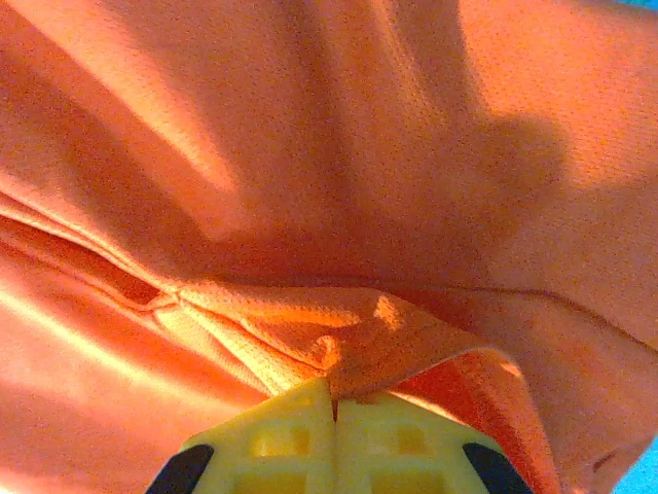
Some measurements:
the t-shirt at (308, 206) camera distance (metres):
0.115
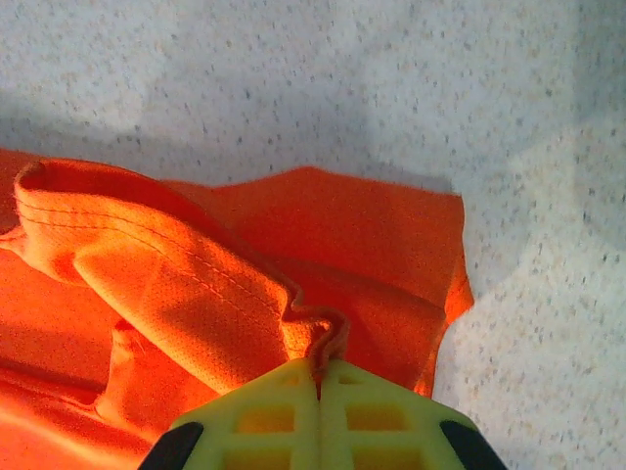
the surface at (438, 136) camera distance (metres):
0.237
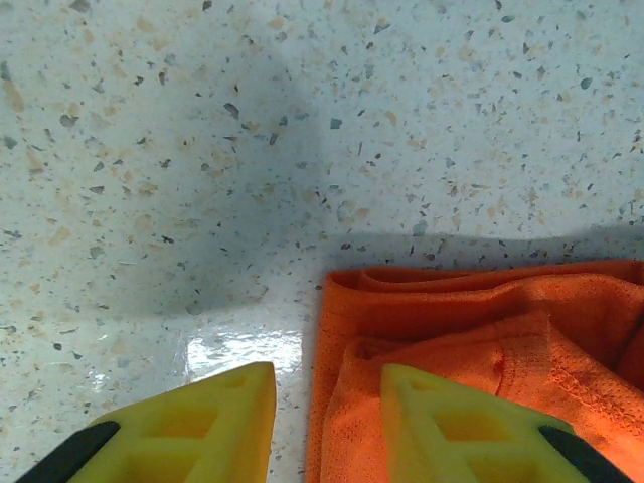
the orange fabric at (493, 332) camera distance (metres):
0.109
